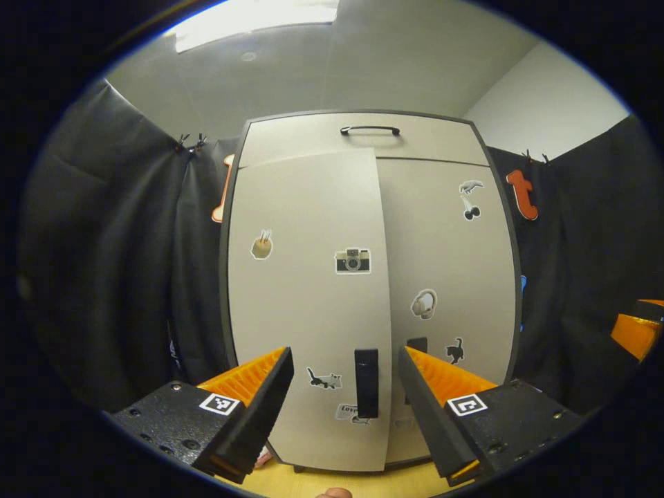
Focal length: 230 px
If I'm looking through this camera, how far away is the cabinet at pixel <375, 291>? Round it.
roughly 24 cm
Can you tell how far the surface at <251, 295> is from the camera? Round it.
roughly 27 cm
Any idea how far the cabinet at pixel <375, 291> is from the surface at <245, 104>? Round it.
roughly 199 cm
